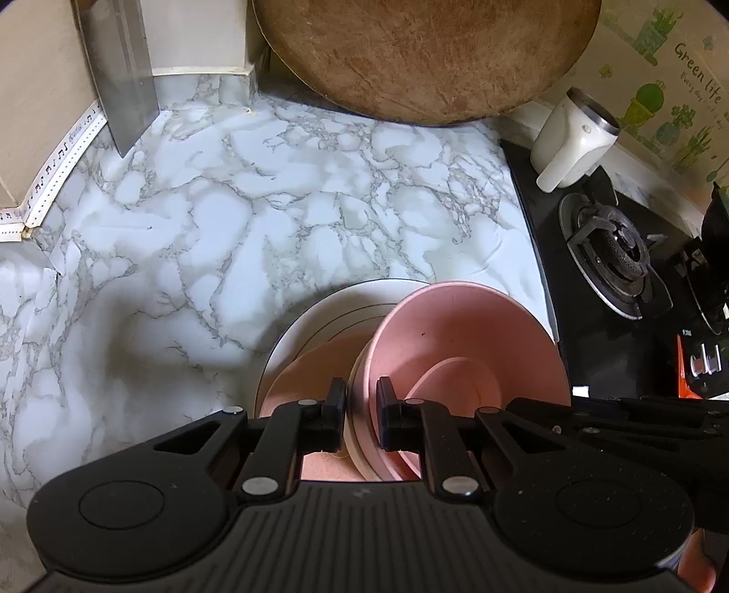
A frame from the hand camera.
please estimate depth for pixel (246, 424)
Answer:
9 cm
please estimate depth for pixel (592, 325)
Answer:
32 cm
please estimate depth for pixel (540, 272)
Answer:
34 cm
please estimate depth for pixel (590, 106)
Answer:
31 cm
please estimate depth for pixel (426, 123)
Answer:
40 cm
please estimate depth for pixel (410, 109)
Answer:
38 cm
